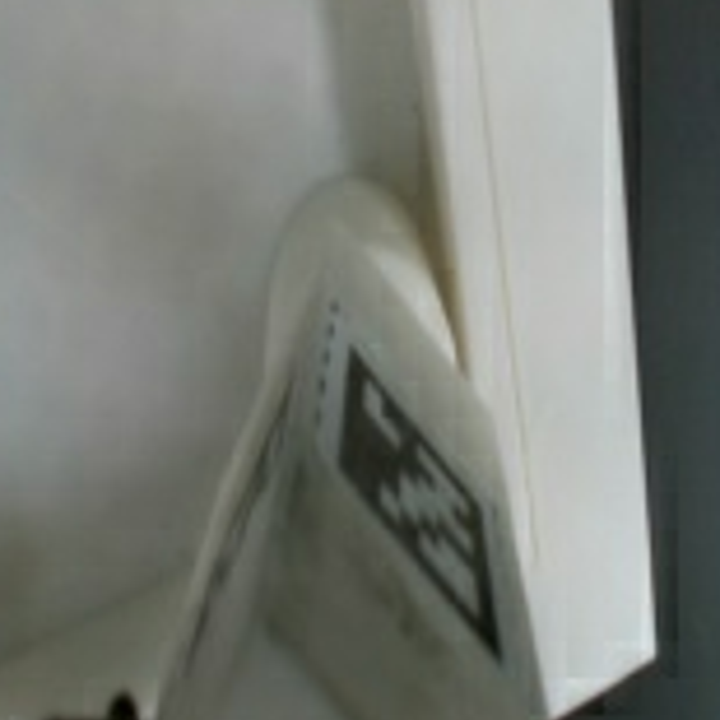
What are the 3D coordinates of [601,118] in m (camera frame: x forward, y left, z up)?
(0.118, -0.039, 0.022)

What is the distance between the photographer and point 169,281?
14.2 centimetres

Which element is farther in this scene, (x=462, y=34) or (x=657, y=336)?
(x=657, y=336)

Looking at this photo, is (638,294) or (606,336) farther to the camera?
(638,294)

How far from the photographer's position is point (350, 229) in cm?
12.9

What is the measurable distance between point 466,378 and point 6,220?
0.09 meters

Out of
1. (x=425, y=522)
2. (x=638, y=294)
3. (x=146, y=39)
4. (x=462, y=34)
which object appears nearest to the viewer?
(x=425, y=522)

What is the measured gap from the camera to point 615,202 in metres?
0.12

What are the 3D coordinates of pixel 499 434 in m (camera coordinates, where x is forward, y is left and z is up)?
(0.128, -0.024, -0.007)

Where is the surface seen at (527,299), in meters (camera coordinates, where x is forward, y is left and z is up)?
(0.123, -0.028, 0.006)

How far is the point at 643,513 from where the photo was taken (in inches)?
5.30

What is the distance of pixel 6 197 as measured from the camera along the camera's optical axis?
0.14 m

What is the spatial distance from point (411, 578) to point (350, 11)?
2.83 inches

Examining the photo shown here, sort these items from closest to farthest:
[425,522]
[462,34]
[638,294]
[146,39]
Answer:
[425,522] → [462,34] → [146,39] → [638,294]

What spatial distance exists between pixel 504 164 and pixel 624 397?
3.4 cm

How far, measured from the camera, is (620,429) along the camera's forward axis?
5.12 inches

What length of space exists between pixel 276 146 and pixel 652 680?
11.7 cm

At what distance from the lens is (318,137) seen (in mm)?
139

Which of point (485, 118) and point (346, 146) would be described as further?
point (346, 146)

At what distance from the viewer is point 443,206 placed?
4.79 inches

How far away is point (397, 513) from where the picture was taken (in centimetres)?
8.7

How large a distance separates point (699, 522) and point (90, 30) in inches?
5.62

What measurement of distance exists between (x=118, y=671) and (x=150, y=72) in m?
0.06
